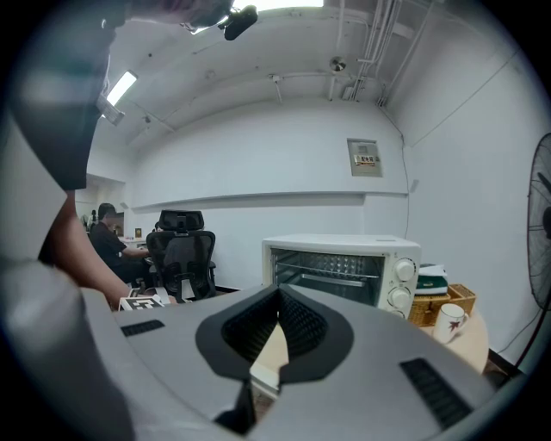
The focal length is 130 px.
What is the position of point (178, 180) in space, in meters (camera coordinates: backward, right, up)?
(-1.934, -1.782, 0.737)

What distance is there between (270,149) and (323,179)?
2.719 feet

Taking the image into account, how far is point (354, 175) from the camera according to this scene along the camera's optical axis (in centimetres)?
150.2

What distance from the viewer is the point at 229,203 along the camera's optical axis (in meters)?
1.841

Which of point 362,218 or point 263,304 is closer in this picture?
point 263,304

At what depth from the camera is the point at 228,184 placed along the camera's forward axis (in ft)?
5.764

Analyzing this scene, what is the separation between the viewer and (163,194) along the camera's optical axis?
2.002 meters

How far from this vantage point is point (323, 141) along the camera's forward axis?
61.39 inches

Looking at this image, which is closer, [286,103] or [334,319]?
[334,319]

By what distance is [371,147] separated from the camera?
1454mm

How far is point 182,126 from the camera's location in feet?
6.519

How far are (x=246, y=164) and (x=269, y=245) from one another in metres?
1.636

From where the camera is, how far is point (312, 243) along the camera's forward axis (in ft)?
1.078

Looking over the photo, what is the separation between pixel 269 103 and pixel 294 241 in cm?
240.1

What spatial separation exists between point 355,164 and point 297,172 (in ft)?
2.593

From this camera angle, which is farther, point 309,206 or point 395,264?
point 309,206

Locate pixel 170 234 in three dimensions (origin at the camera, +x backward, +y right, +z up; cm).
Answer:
(-68.0, -67.6, -8.3)

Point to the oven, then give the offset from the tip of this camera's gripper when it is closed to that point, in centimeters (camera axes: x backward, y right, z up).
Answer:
[341,267], offset (-41.4, 28.4, -14.9)
